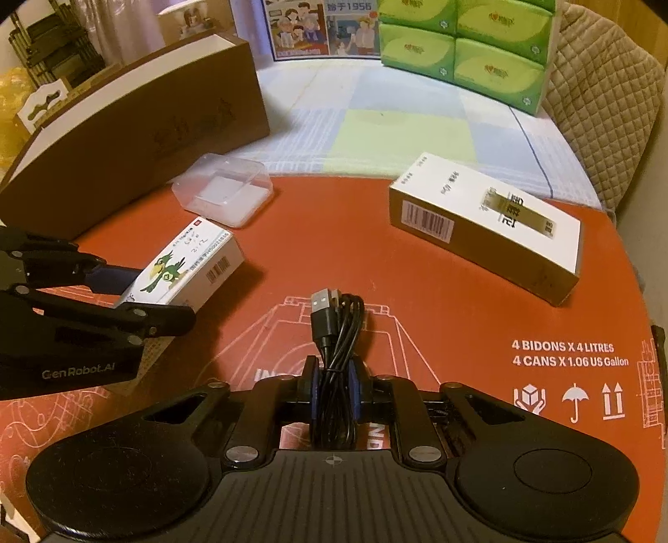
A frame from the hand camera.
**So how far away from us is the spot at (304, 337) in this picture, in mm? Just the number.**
190

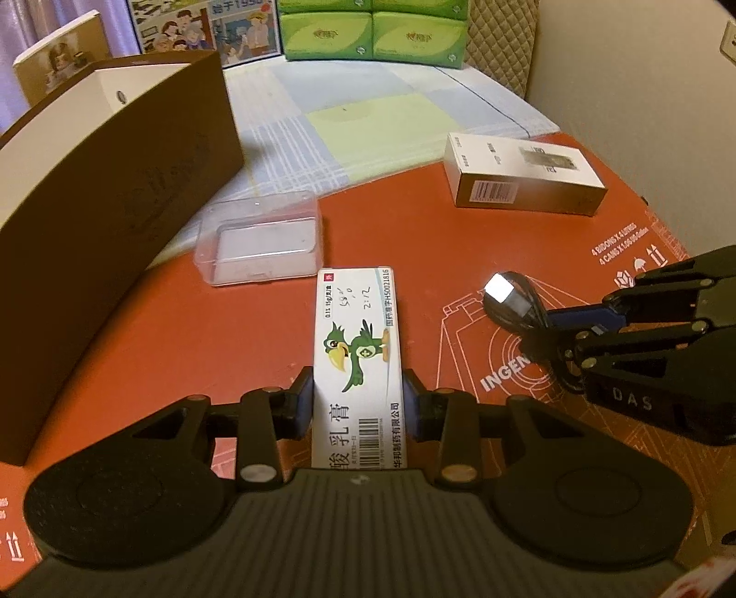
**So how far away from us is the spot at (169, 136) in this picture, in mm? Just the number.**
195

